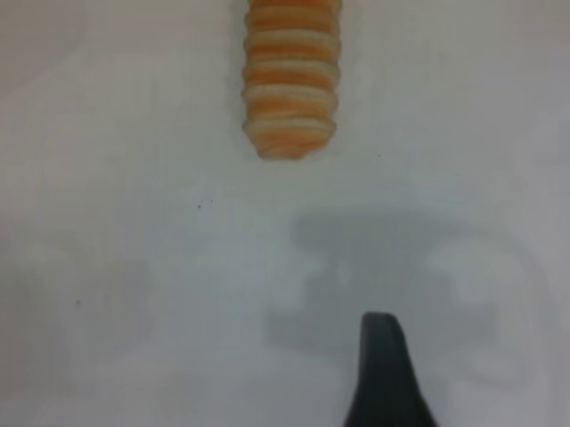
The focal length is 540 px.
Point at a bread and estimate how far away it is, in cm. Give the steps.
Pixel: (293, 75)
Edges: (244, 78), (339, 80)
Size in pixels = sqrt((339 - 244)^2 + (80 - 78)^2) = 95 px
True size: about 6.2 cm
Distance from the camera = focal length * true size / size in pixels = 540 * 6.2 / 95 = 35.2 cm
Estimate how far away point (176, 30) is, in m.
0.381
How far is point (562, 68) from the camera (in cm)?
38.5
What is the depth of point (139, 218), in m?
0.373
